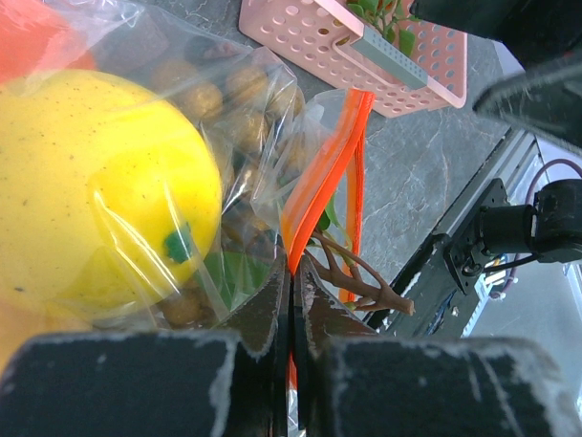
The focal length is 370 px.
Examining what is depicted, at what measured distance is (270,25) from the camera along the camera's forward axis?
0.883 ft

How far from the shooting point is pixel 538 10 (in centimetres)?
21.7

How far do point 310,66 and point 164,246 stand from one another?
0.227m

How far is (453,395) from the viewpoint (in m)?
0.030

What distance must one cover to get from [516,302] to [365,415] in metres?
0.655

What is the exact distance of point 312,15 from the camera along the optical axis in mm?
247

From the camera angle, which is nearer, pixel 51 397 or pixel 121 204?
pixel 51 397

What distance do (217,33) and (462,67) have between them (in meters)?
0.227

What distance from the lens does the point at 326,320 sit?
0.275 ft

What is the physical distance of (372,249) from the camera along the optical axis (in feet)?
1.209

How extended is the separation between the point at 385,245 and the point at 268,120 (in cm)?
24.1

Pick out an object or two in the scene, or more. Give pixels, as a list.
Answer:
- brown stem (364, 283)

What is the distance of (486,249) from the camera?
1.571ft

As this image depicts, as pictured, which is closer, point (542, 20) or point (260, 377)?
point (260, 377)

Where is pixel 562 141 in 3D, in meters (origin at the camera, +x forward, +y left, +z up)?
(0.176, -0.132, 0.038)

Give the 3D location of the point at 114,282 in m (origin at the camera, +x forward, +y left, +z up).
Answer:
(0.142, 0.067, -0.024)

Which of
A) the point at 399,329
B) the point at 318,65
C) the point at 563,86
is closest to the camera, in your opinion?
the point at 563,86

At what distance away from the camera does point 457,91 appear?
341 mm
